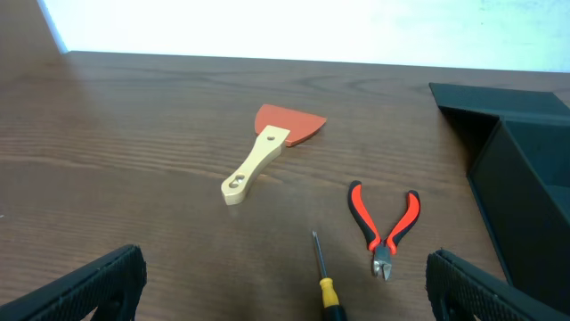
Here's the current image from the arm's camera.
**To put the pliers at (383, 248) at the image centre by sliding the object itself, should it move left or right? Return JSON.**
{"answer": "left"}

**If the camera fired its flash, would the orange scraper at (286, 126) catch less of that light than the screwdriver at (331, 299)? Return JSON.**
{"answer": "yes"}

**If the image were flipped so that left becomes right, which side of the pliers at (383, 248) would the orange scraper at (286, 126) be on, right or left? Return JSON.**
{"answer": "right"}

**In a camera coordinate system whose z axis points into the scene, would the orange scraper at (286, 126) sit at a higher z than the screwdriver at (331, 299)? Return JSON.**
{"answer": "yes"}

